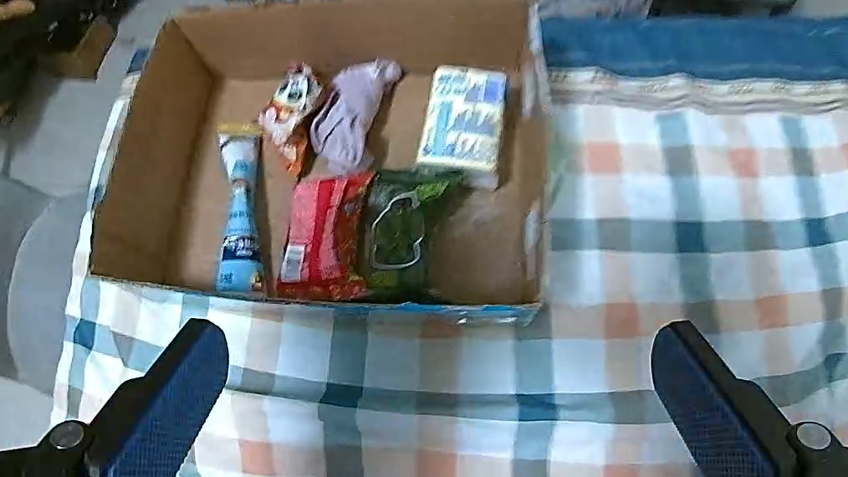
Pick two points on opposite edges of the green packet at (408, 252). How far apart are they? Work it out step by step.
True span ≈ 10.6 cm
Edges: (403, 301), (417, 171)
Span in the image = sqrt((417 - 403)^2 + (301 - 171)^2) = 131 px
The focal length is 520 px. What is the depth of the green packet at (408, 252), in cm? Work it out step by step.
Distance from the camera = focal length * true span / span in the image = 520 * 10.6 / 131 = 42.1 cm
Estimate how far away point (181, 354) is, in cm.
9.1
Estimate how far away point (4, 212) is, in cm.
76.8
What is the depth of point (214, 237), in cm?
44.4
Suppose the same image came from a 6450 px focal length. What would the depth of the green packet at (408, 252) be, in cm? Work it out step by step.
Distance from the camera = focal length * true span / span in the image = 6450 * 10.6 / 131 = 521.9 cm
